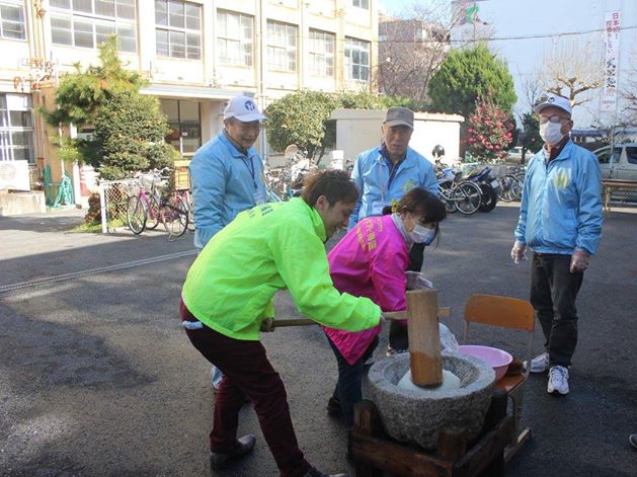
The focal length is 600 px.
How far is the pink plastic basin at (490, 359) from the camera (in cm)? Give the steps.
Edge pixels: (459, 346), (502, 377)
Physical size ≈ 30.8 cm
Apparent size = √((502 - 459)² + (377 - 346)²) = 53 px
Distance = focal length × physical size / apparent size = 600 × 30.8 / 53 = 348.7 cm
